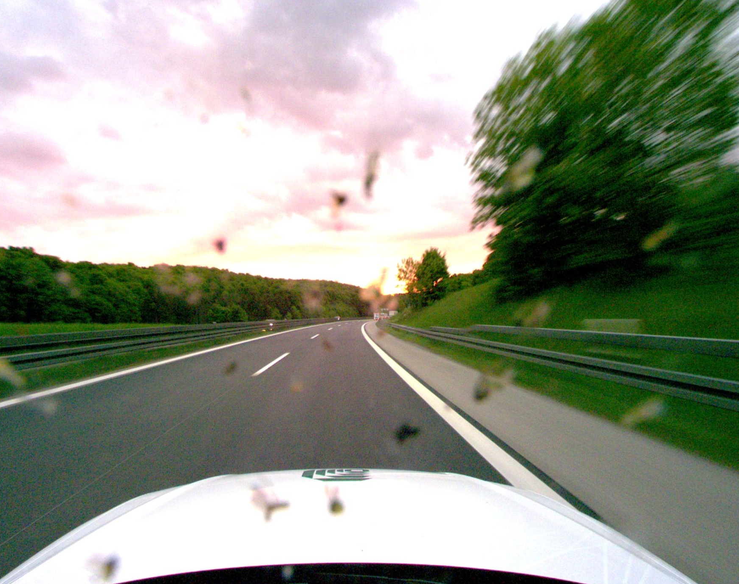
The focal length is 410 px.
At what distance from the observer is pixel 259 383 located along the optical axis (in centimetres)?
919

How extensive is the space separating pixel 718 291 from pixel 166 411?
13883 mm

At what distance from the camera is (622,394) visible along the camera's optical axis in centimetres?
744

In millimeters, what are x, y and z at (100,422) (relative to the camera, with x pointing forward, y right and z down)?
(5615, -3970, 1900)

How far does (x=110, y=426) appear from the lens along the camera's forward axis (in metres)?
5.43

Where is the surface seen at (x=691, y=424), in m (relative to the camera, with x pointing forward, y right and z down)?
(5.44, 3.94, 1.62)

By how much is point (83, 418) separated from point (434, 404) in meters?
5.62

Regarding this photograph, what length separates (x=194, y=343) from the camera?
21.5m

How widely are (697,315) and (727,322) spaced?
0.77m

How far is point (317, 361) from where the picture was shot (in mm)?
13882

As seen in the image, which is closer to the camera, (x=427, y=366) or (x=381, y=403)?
(x=381, y=403)

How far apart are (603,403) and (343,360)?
8.85 m

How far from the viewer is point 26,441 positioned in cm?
461

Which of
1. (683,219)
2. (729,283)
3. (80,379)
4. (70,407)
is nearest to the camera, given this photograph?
(70,407)

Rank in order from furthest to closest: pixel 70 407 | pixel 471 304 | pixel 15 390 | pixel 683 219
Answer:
1. pixel 471 304
2. pixel 683 219
3. pixel 15 390
4. pixel 70 407

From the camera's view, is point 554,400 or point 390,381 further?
point 390,381

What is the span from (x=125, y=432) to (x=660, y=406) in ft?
25.9

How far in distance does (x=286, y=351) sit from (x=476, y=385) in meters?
10.5

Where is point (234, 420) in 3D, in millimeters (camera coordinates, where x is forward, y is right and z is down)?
(5861, -2030, 1878)

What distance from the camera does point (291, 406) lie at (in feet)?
22.6

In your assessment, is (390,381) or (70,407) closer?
(70,407)

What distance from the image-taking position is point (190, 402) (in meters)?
7.06

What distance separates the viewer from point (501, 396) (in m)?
7.84
